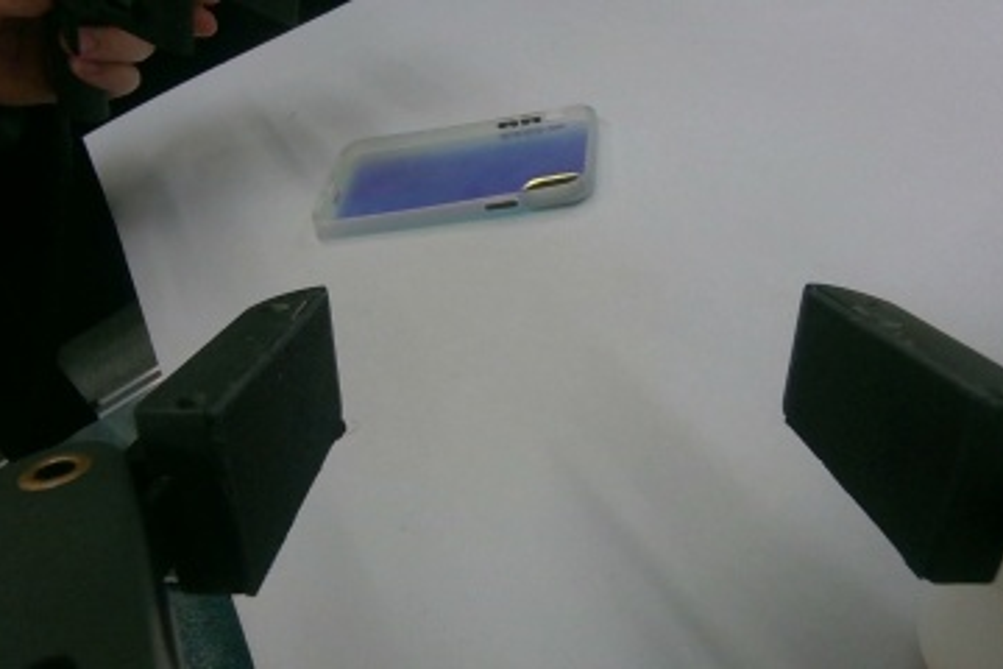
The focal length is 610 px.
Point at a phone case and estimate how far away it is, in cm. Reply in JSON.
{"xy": [505, 165], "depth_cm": 31.4}
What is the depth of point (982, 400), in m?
0.070
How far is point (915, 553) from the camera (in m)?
0.080
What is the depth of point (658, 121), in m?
0.307
